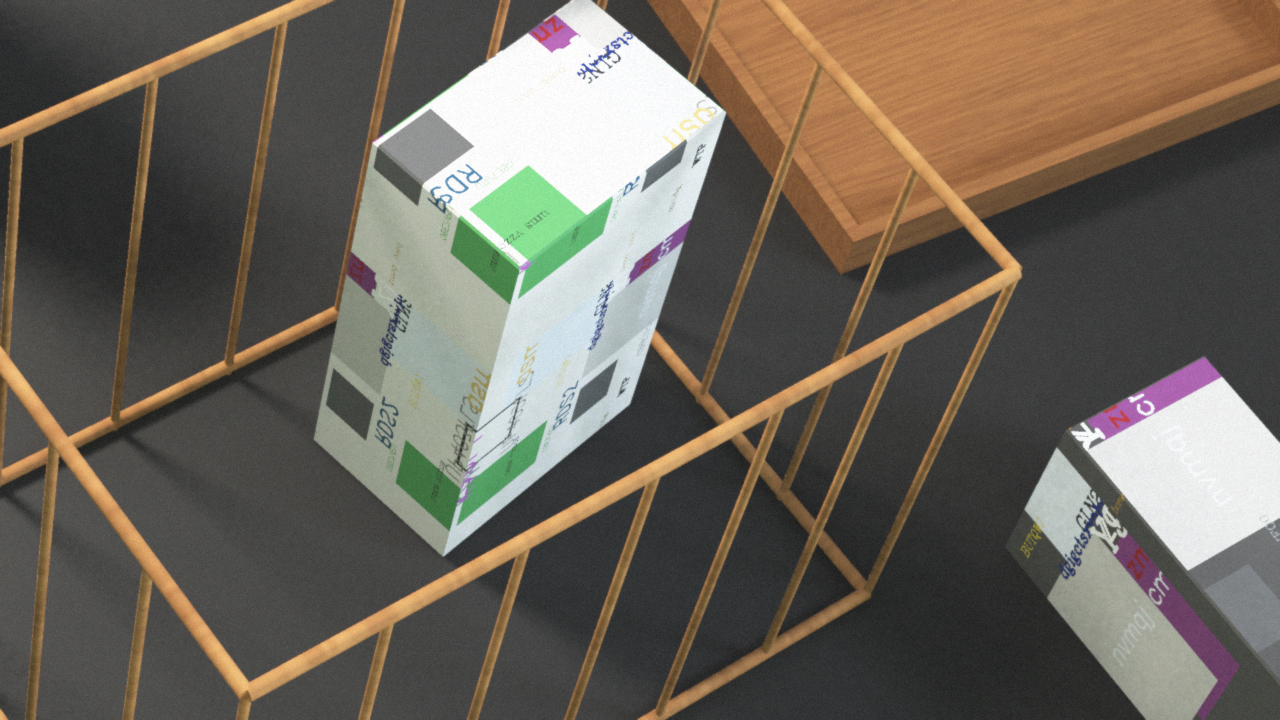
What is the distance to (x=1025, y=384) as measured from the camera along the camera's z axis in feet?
4.016

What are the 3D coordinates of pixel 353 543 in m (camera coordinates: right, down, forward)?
(-0.095, 0.061, 1.134)

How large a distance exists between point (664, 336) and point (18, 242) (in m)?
0.227

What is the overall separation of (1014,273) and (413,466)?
0.223m

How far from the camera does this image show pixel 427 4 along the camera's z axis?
1.273 metres

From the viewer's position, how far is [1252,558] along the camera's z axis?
110.6cm

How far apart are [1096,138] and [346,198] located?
0.280m

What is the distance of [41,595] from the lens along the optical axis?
98.0cm

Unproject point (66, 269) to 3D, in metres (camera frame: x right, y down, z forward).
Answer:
(-0.197, -0.031, 1.175)

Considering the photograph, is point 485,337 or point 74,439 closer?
point 485,337

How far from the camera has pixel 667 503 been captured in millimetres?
1167

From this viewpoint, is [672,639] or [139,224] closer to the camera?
[139,224]

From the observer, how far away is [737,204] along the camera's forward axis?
49.07 inches

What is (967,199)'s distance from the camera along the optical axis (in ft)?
4.079

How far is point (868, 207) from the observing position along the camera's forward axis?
1.253 meters

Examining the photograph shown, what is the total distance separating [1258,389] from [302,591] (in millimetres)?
362

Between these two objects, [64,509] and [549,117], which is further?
[64,509]
